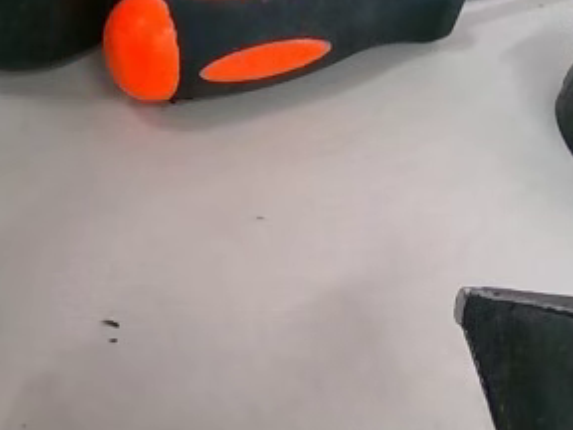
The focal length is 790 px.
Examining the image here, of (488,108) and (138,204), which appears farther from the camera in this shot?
(488,108)

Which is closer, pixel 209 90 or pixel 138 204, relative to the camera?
pixel 138 204

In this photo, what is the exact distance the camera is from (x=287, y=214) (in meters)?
0.16

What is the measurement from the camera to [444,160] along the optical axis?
0.17 m

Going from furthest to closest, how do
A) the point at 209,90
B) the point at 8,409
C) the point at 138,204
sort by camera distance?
the point at 209,90 → the point at 138,204 → the point at 8,409

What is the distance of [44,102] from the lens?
166mm

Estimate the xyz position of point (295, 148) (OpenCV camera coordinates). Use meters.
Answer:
(0.001, -0.014, 0.169)

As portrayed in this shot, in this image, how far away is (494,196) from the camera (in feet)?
0.55

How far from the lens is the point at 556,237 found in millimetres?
163

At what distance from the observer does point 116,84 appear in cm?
17.2

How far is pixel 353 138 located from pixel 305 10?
0.099 feet

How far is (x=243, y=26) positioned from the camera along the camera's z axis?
6.73 inches

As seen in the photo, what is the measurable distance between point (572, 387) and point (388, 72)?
0.392 feet

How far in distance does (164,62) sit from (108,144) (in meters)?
0.02

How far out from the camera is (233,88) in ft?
0.58

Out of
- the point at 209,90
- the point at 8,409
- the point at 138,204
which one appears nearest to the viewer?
the point at 8,409

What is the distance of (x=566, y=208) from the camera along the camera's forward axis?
170 millimetres

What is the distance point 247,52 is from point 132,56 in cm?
2.5

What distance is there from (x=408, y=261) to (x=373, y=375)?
28 millimetres

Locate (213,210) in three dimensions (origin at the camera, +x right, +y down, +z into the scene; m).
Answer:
(-0.014, -0.001, 0.153)

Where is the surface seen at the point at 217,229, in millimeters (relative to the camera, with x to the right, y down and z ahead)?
(-13, 3, 150)

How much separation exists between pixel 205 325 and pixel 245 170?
0.04 m

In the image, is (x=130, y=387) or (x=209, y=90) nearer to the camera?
(x=130, y=387)
